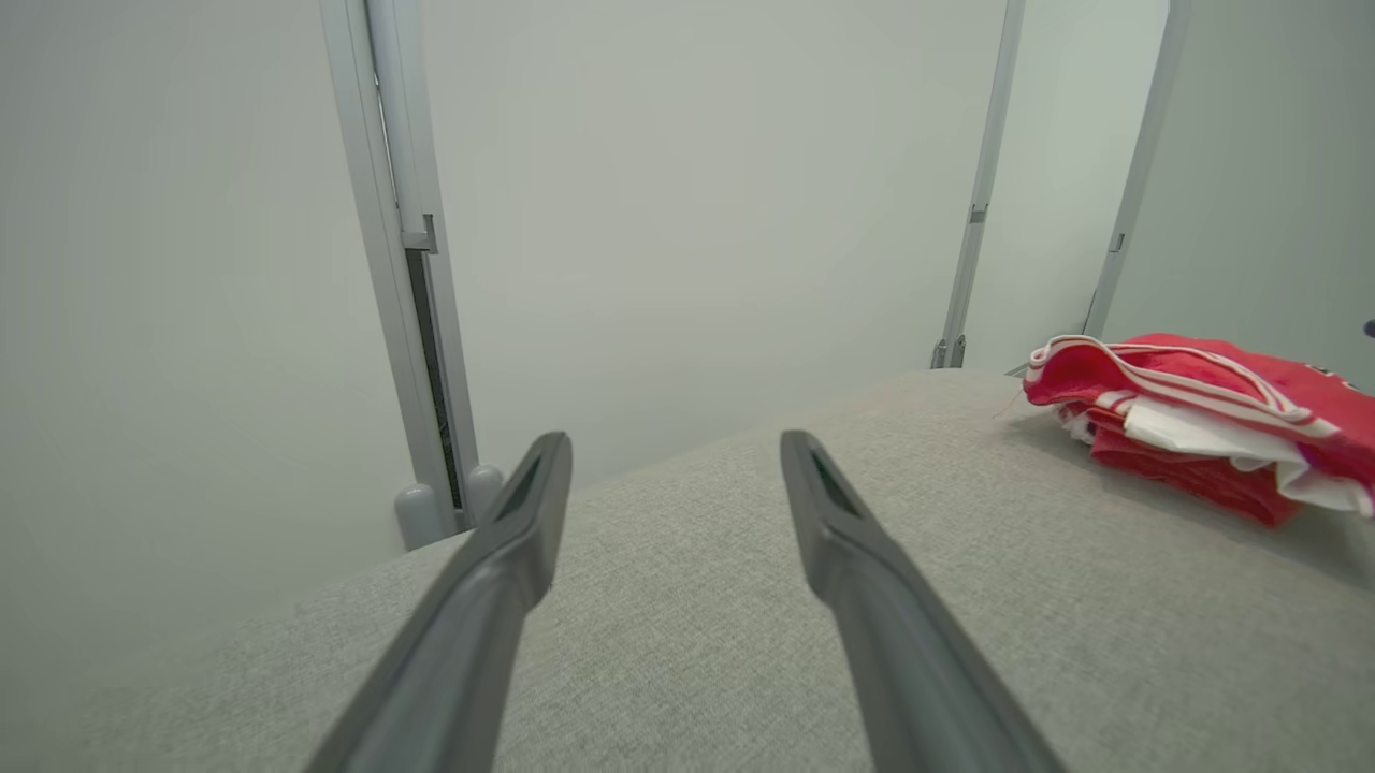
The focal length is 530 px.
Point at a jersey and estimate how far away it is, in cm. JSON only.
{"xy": [1191, 418], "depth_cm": 28.0}
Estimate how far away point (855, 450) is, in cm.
36.7
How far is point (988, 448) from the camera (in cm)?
37.6
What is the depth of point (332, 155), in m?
0.424
